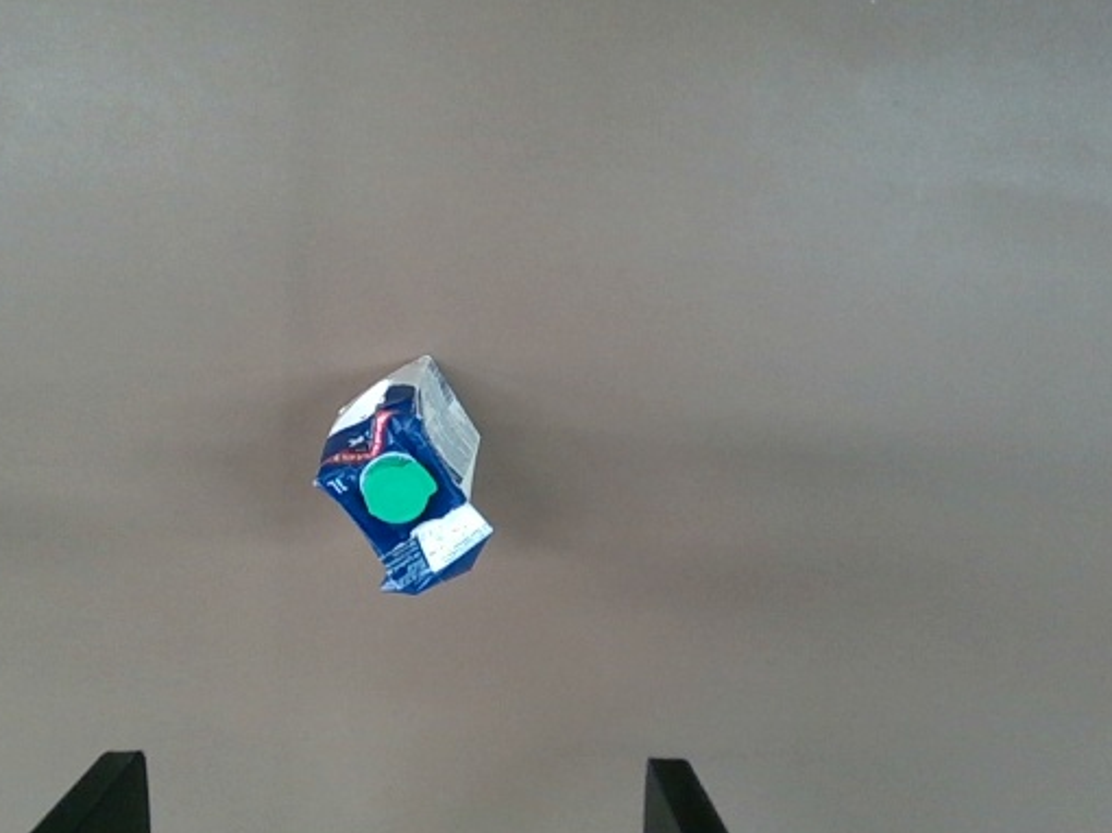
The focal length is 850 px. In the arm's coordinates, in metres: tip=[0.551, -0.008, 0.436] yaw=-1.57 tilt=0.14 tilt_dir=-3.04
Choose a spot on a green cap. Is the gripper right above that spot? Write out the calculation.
Green cap: at (395, 485)
Where the gripper would land: (425, 474)
Error right in the picture: about -0.014 m
Error up in the picture: about -0.006 m
Picture right, in the arm's axes = (cos(yaw), sin(yaw)) = (cos(-1.57), sin(-1.57)) = (0.001, -1.000)
Picture up, in the arm's axes = (-sin(yaw), cos(yaw)) = (1.000, 0.001)
Move = error right * picture right + error up * picture up = -0.014 * (0.001, -1.000) + (-0.006) * (1.000, 0.001) = (-0.006, 0.014) m
Goal = tip + move = (0.551, -0.008) + (-0.006, 0.014) = (0.545, 0.006) m
Length of the move = sqrt((-0.006)^2 + 0.014^2) = 0.015 m
Lined up (within 0.02 m)? 0.015 < 0.02, so yes
